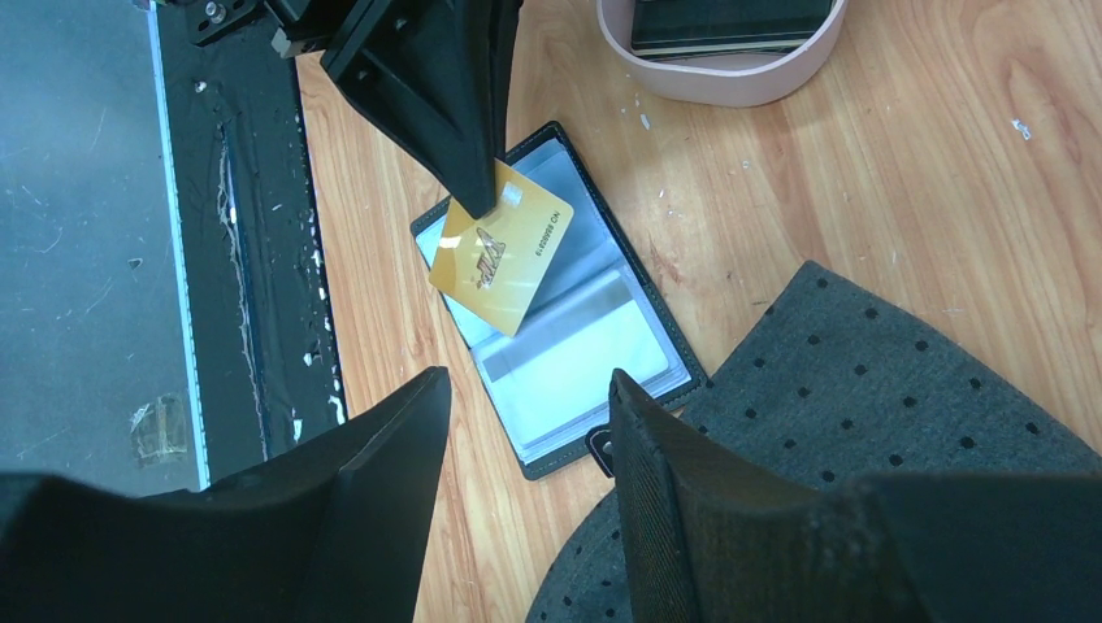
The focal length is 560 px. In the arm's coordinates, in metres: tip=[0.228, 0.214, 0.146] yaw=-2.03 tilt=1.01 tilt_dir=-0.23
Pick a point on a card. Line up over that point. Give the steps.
Card: at (495, 252)
Spot straight below the gripper: (628, 374)
Error right in the picture ~ -0.049 m
Error up in the picture ~ 0.054 m
Picture right, in the arm's axes = (cos(yaw), sin(yaw)) = (cos(-2.03), sin(-2.03)) = (-0.443, -0.896)
Picture up, in the arm's axes = (-sin(yaw), cos(yaw)) = (0.896, -0.443)
Move = error right * picture right + error up * picture up = -0.049 * (-0.443, -0.896) + 0.054 * (0.896, -0.443) = (0.070, 0.020) m
Goal = tip + move = (0.228, 0.214) + (0.070, 0.020) = (0.298, 0.234) m
Distance to move = sqrt(0.070**2 + 0.020**2) = 0.073 m
Lined up before the move (within 0.02 m)? 0.073 >= 0.02, so no
